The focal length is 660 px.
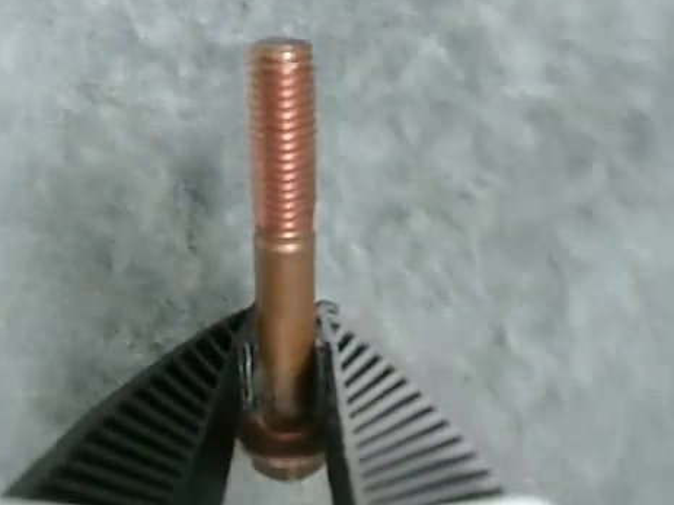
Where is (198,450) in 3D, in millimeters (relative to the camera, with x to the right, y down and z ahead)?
(-19, 27, 91)

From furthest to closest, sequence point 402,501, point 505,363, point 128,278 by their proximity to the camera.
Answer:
point 128,278
point 505,363
point 402,501

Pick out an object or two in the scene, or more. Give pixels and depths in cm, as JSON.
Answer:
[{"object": "bolt", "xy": [283, 195], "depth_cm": 10.7}]

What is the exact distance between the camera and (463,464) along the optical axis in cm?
8.6

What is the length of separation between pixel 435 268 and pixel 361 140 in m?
0.036

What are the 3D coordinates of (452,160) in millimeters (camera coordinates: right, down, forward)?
(26, -21, 152)

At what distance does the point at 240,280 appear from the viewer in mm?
181

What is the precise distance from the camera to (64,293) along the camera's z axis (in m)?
0.202

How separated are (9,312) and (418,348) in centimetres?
13.5

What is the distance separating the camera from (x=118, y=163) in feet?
0.585

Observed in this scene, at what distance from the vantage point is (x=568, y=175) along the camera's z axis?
0.480ft

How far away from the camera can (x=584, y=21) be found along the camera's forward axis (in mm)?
135

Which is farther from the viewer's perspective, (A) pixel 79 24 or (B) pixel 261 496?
(B) pixel 261 496

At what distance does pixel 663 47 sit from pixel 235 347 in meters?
0.101

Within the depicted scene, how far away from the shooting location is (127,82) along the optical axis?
0.169 m

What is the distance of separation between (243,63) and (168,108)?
1.00 inches

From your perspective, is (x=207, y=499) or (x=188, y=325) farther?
(x=188, y=325)

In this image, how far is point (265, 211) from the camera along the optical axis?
0.109 meters
